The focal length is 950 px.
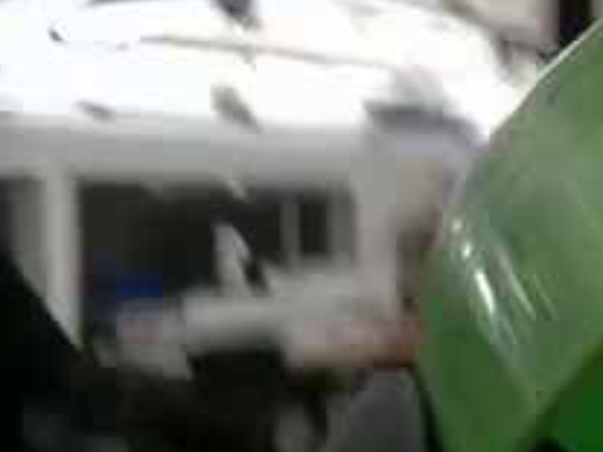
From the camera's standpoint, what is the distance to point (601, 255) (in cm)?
8.0

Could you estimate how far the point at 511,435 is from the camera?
7.5 centimetres

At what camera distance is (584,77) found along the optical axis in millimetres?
103

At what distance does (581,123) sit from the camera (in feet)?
0.32

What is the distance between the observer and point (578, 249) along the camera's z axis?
3.28 inches

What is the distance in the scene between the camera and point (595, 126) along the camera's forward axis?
3.71 inches

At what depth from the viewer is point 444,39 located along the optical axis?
164.42 inches

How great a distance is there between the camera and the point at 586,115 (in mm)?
97
